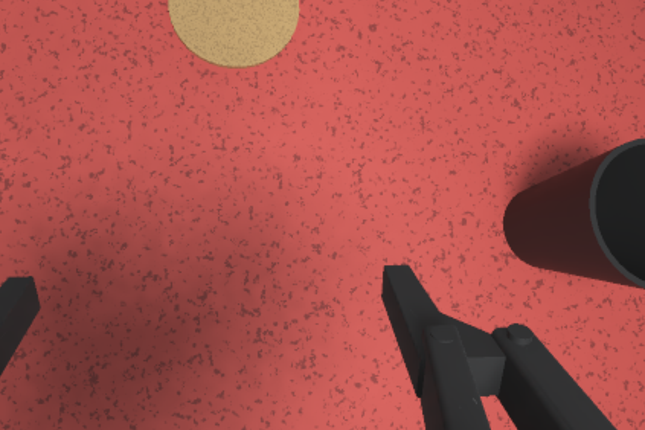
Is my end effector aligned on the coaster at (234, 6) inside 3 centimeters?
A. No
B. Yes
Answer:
A
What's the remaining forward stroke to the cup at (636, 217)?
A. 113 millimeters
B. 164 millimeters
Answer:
B
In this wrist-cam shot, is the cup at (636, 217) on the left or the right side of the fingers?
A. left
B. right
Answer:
B
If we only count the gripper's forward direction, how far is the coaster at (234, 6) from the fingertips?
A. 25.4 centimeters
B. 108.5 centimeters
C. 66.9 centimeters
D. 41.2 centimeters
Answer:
A
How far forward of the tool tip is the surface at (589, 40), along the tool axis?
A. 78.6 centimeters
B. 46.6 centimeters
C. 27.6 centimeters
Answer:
C
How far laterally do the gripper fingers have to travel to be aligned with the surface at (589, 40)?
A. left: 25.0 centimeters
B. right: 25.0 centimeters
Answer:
B
